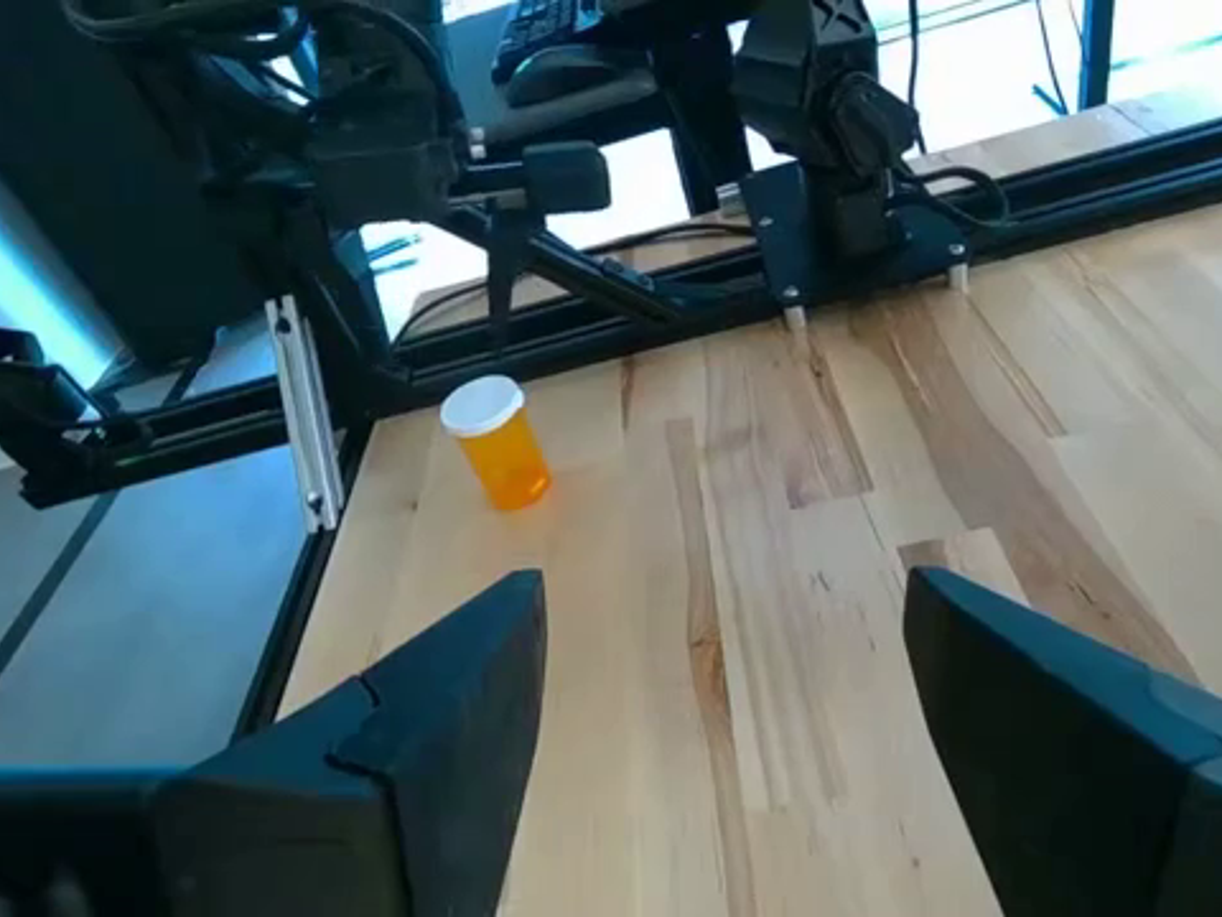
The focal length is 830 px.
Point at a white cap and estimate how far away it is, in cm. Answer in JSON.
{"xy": [477, 408], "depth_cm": 44.5}
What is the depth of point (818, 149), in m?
0.49
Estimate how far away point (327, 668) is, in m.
0.42
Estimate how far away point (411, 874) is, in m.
0.06
